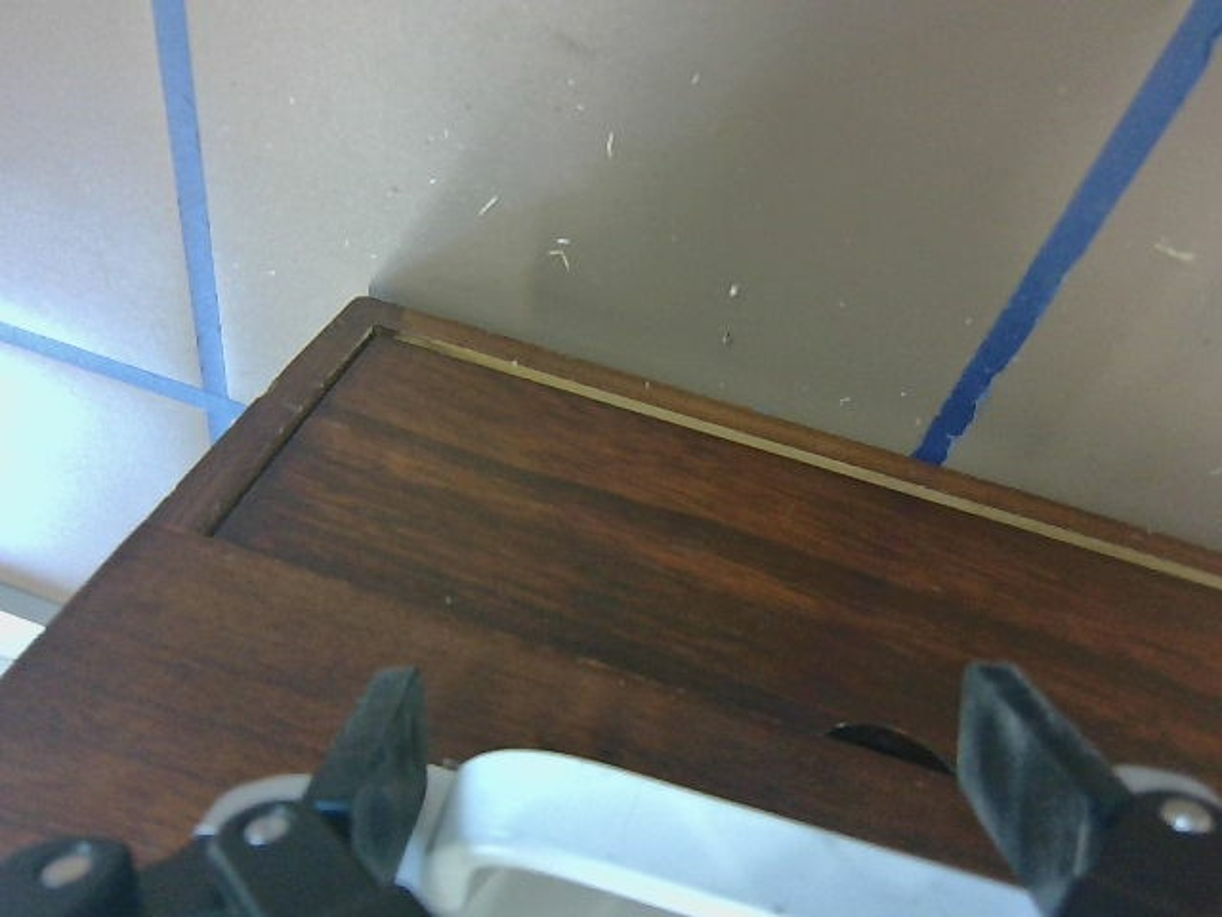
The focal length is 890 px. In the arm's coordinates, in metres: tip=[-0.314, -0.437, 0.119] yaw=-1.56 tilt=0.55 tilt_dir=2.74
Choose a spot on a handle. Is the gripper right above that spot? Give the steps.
Handle: at (631, 812)
Spot straight below the gripper: (776, 316)
Offset right in the image: about -0.006 m
Offset up in the image: about -0.010 m
Image right, in the arm's axes = (cos(yaw), sin(yaw)) = (cos(-1.56), sin(-1.56)) = (0.011, -1.000)
Image up, in the arm's axes = (-sin(yaw), cos(yaw)) = (1.000, 0.011)
Move = offset right * image right + offset up * image up = -0.006 * (0.011, -1.000) + (-0.010) * (1.000, 0.011) = (-0.010, 0.006) m
New position = tip + move = (-0.314, -0.437) + (-0.010, 0.006) = (-0.324, -0.431) m
Length of the move = sqrt((-0.010)^2 + 0.006^2) = 0.012 m
Lined up (within 0.02 m)? 0.012 < 0.02, so yes
